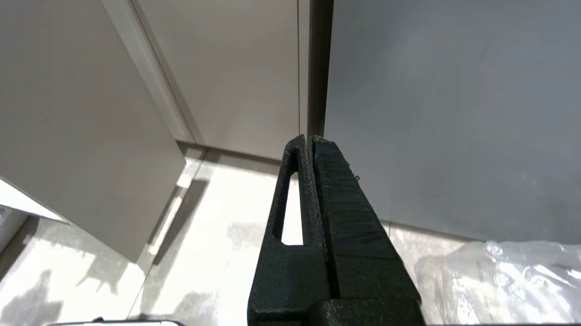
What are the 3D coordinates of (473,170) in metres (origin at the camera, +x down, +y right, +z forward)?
(0.013, 0.321, 0.564)

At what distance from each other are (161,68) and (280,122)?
0.288 m

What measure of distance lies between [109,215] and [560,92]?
75.7 centimetres

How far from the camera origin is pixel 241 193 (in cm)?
93.8

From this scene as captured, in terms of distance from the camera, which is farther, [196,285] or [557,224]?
[196,285]

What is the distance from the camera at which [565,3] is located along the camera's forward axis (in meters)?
0.319

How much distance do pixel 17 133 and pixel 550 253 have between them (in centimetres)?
94.0

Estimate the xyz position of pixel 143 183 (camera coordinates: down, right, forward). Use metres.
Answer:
(0.045, -0.332, 0.719)

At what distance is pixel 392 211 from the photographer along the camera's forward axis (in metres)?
0.773

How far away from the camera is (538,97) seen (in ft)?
1.349

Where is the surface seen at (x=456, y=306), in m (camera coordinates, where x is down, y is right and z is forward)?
(0.310, 0.359, 0.697)

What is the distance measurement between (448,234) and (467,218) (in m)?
0.121

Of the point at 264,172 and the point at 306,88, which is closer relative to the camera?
the point at 306,88

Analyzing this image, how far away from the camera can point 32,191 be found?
0.461 meters

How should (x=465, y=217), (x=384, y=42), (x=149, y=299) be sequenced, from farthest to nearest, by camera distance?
(x=149, y=299) → (x=465, y=217) → (x=384, y=42)

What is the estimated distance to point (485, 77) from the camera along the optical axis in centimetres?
41.1

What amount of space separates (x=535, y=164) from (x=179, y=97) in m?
0.724

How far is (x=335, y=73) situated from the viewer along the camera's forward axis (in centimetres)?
48.1

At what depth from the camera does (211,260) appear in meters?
0.846

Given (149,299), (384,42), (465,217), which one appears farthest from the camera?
(149,299)

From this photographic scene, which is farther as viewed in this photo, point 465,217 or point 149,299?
point 149,299

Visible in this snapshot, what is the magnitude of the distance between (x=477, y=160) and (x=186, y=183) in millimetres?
759

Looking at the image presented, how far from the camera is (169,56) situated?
0.656 metres
